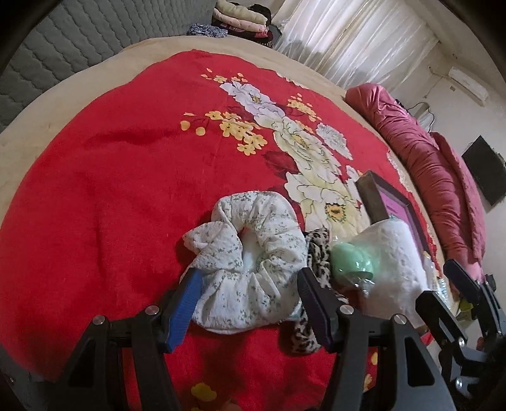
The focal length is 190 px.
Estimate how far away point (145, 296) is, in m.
0.109
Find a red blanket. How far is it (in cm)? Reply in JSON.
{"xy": [94, 205], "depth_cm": 11.7}
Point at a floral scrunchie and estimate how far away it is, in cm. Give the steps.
Position in the image: (249, 253)
Edge pixels: (187, 267), (308, 256)
Size in the image = √((308 - 187)² + (267 - 256)²) = 121 px
Physical size ≈ 8.0 cm
Distance = focal length × physical size / size in the image = 190 × 8.0 / 121 = 12.6 cm
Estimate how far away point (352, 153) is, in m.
0.418
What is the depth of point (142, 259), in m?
0.121
